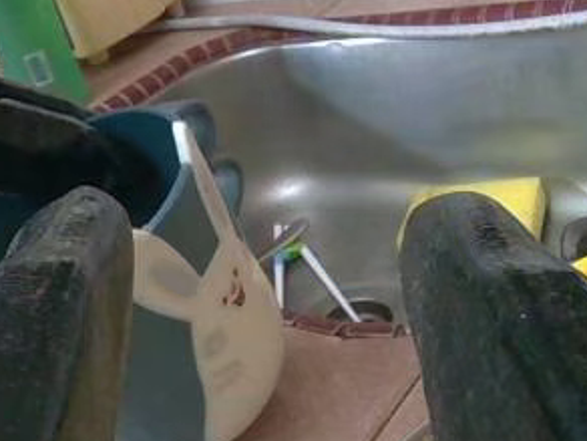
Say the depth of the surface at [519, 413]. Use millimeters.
~68 mm

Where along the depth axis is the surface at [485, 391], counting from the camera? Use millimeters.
~76 mm

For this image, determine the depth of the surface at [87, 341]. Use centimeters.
~6.9 cm

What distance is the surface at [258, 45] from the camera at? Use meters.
~0.683 m

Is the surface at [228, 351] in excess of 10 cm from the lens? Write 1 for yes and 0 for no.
1

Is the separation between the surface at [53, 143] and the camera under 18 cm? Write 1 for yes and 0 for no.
0

